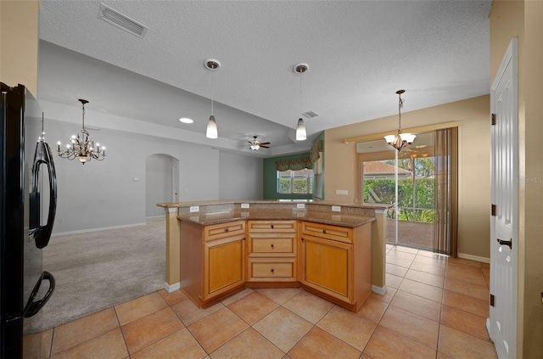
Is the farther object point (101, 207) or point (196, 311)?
point (101, 207)

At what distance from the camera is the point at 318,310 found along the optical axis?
6.38 feet

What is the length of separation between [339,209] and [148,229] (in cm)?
514

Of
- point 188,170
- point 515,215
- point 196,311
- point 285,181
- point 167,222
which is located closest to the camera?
point 515,215

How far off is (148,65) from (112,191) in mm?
4539

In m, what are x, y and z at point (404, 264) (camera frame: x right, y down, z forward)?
(2.13, 1.36, 3.09)

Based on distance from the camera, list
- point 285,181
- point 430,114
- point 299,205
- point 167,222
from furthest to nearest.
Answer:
point 285,181 → point 430,114 → point 299,205 → point 167,222

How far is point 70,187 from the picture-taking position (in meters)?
4.64

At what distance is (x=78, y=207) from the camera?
475 cm

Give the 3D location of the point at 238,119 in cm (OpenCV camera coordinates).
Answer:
(-80, -147, 468)

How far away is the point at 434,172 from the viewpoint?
11.8 feet

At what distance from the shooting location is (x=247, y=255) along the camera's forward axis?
229cm

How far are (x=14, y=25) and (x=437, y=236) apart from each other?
5.48m

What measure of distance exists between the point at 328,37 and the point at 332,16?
0.23 metres

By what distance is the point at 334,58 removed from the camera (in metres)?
2.10

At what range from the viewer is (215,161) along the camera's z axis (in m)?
7.44

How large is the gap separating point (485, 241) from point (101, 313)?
17.4 feet

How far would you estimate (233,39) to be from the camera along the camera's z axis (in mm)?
1800

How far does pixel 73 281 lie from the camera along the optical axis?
2.47m

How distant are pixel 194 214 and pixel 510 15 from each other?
3.13m

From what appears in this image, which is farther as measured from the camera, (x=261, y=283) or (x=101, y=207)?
(x=101, y=207)

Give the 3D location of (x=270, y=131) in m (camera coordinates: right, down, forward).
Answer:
(-0.04, -1.42, 5.75)

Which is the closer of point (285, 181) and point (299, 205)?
point (299, 205)
